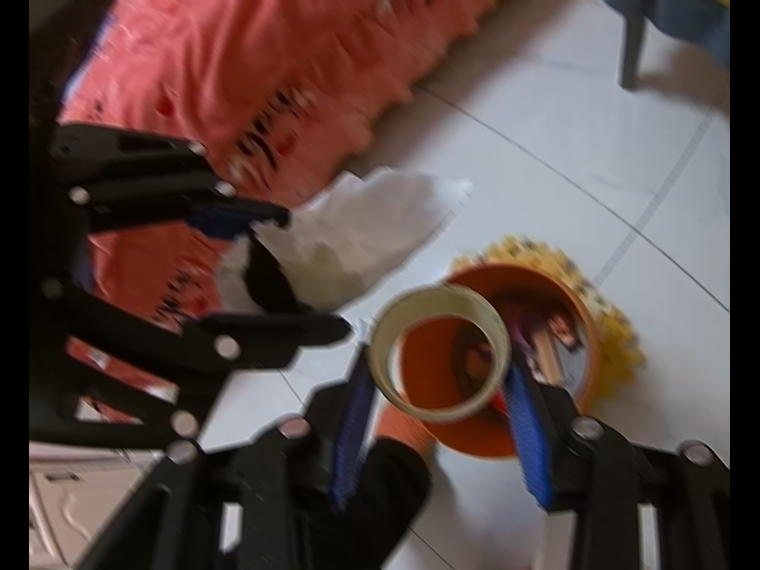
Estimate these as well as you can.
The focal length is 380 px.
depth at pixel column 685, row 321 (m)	0.509
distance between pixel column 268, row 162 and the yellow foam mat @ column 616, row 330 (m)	0.687
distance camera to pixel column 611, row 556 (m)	0.038
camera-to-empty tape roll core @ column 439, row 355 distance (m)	0.519
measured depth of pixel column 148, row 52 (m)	0.497
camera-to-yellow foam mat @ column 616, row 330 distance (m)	0.536
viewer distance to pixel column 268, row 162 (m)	0.680
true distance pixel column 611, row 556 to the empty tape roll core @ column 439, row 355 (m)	0.488
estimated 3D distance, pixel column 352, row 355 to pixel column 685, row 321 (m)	0.657
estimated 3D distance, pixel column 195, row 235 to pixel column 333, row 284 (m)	0.658
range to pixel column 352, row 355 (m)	0.800
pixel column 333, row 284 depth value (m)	0.118
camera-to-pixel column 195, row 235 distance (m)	0.673
